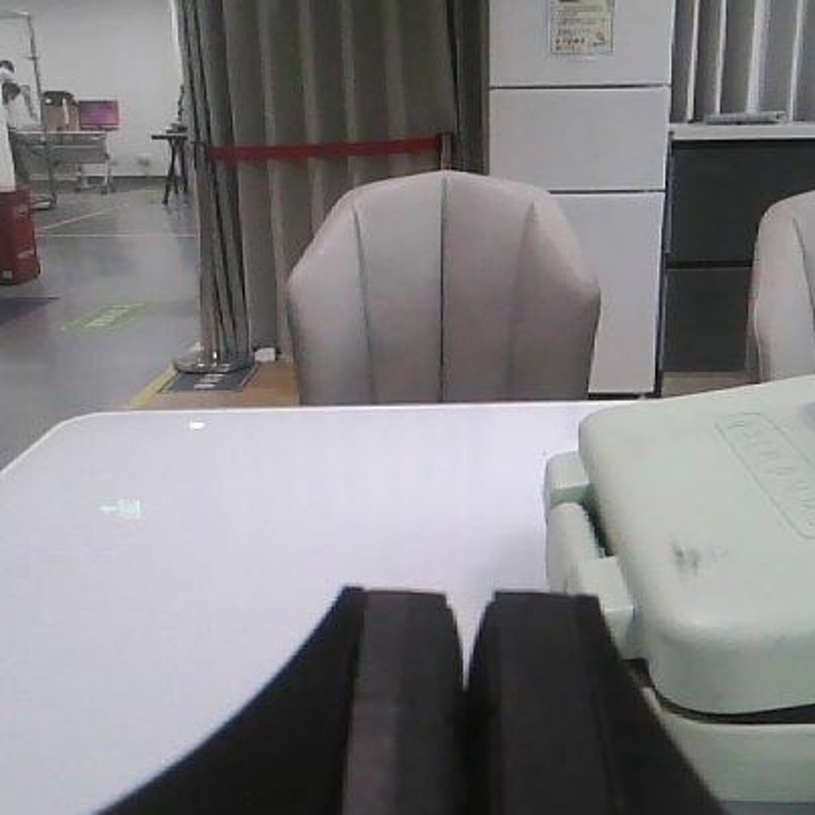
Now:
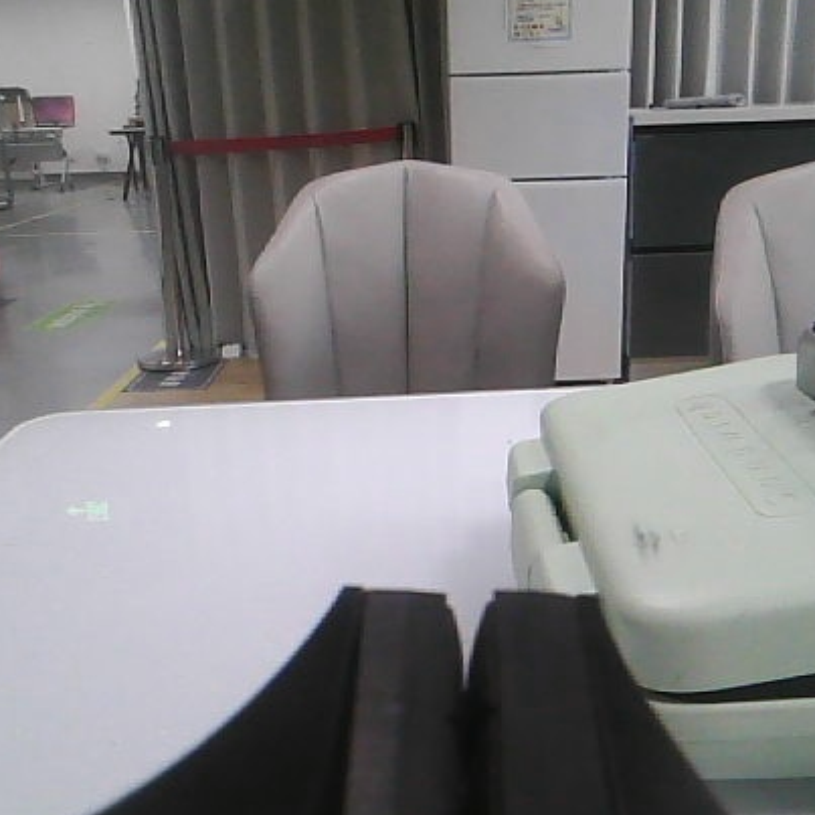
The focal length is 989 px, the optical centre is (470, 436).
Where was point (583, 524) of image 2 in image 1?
[620, 540]
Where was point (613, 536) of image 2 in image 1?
[652, 553]
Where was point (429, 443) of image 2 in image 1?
[463, 453]
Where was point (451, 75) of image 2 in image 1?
[492, 88]
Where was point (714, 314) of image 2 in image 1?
[752, 331]
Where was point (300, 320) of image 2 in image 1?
[335, 327]
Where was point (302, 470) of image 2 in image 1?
[336, 475]
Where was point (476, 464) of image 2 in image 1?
[510, 475]
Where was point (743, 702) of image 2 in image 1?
[781, 725]
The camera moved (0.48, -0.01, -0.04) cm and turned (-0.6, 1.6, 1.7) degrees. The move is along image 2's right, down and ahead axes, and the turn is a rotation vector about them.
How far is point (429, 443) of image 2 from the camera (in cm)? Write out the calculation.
Match in image 1: (463, 453)
Lens distortion: small
Without the rotation = (463, 453) rotated by (0.6, -1.6, -1.7) degrees = (436, 443)
Shift in x = 436 - 429 = 7 px, too small to triangulate
Depth ≈ 80.4 cm
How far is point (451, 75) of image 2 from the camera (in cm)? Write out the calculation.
Match in image 1: (492, 88)
Lens distortion: small
Without the rotation = (492, 88) rotated by (0.6, -1.6, -1.7) degrees = (454, 76)
Shift in x = 454 - 451 = 3 px, too small to triangulate
Depth ≈ 318.7 cm
